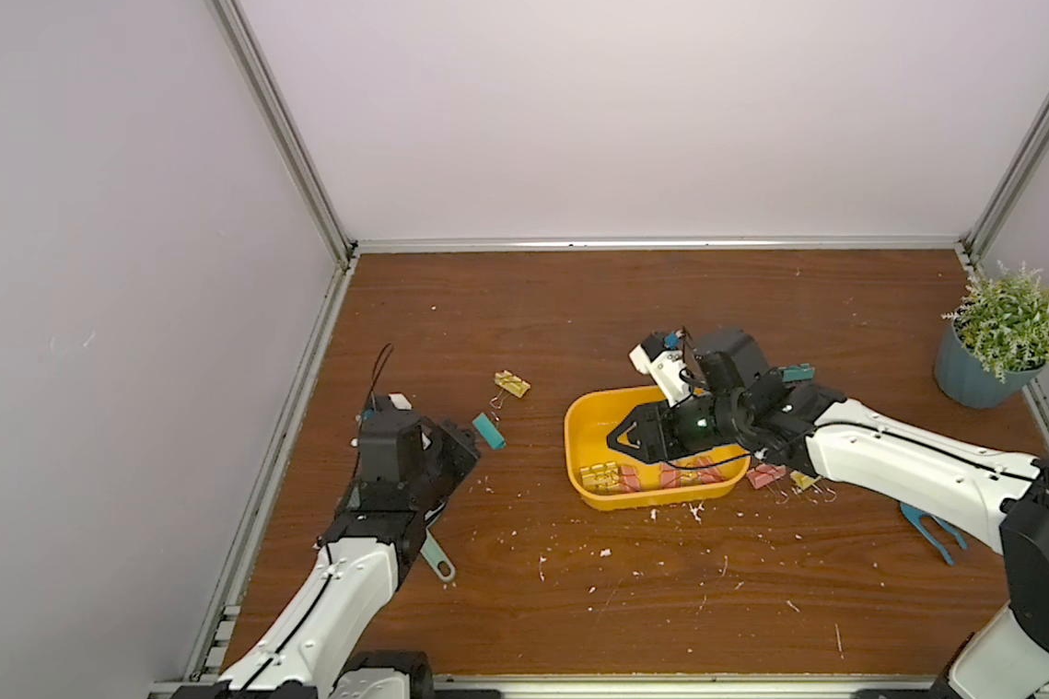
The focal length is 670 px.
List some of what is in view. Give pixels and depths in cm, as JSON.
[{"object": "yellow binder clip", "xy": [507, 384], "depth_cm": 102.6}, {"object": "potted green plant", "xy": [1009, 323], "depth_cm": 90.2}]
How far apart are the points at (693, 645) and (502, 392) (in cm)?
45.0
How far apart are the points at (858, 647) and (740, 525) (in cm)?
19.5
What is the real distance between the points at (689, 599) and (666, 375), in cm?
29.4
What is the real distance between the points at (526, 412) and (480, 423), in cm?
11.2
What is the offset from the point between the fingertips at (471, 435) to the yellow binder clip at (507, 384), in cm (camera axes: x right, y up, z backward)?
2.7, 5.2, -13.2
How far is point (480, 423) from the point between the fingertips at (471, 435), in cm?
2.7
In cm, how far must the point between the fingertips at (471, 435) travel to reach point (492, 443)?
3.2
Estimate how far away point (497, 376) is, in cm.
103.9
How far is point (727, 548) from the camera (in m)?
0.88
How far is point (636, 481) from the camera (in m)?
0.93
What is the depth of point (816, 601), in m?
0.84
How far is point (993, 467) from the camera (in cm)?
49.6
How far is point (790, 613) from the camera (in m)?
0.82
